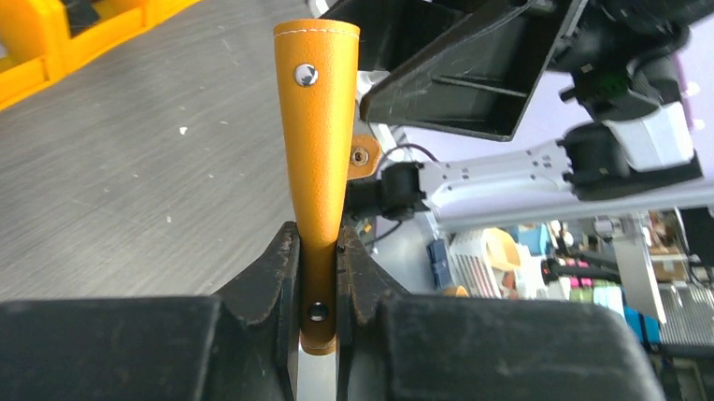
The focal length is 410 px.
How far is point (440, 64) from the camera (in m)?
0.172
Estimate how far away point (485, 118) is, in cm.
20.2
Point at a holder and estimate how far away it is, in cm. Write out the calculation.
Location: (318, 131)
Edge pixels: (316, 20), (316, 347)
Size in pixels = 347 - 20 = 327 px
Real size ≈ 10.0 cm
Depth = focal length × real size / size in pixels = 410 × 10.0 / 327 = 12.5 cm
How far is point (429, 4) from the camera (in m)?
0.241
